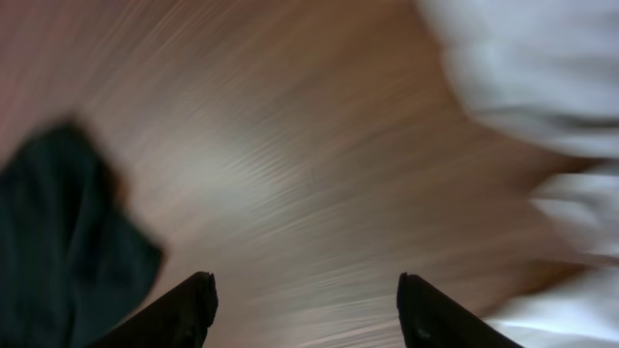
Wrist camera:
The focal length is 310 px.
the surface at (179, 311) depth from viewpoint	72 millimetres
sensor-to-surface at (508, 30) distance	141 millimetres
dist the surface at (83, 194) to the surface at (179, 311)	307 millimetres
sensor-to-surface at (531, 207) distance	164 millimetres
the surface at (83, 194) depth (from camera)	311 millimetres
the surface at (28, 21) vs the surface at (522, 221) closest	the surface at (522, 221)
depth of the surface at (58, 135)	301 millimetres
